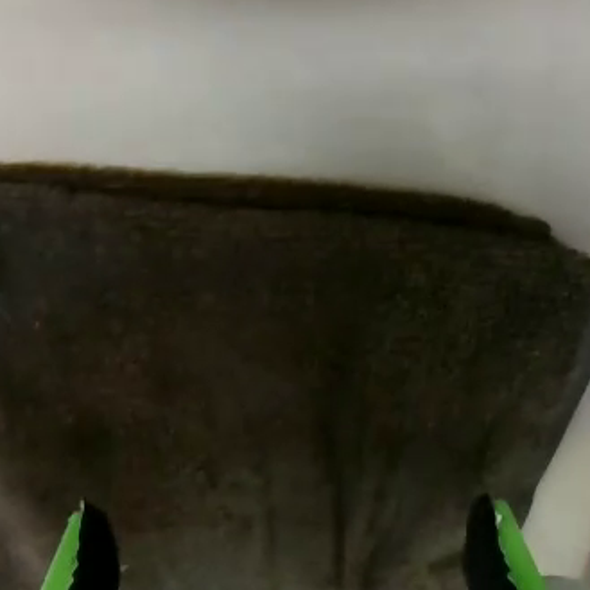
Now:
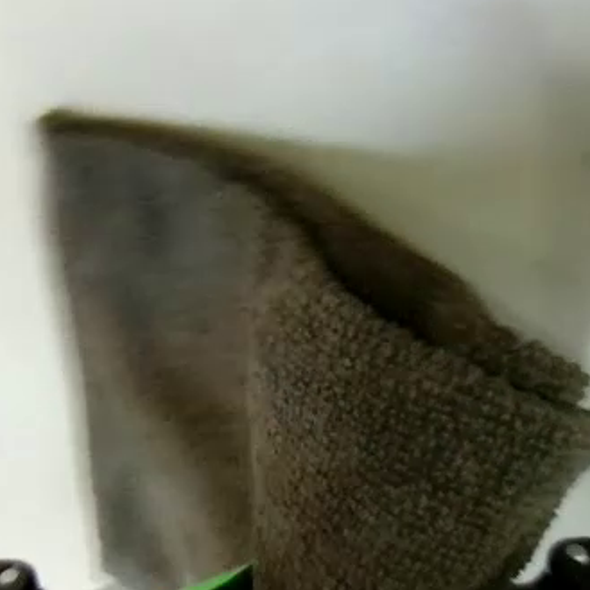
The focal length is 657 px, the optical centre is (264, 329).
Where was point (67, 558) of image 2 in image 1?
out of view
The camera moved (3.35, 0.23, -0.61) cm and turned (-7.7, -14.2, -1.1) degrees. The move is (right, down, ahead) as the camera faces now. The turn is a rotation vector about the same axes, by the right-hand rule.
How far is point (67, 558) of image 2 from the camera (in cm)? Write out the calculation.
Same point in image 1: out of view, so can't triangulate
Estimated depth ≈ 25.9 cm
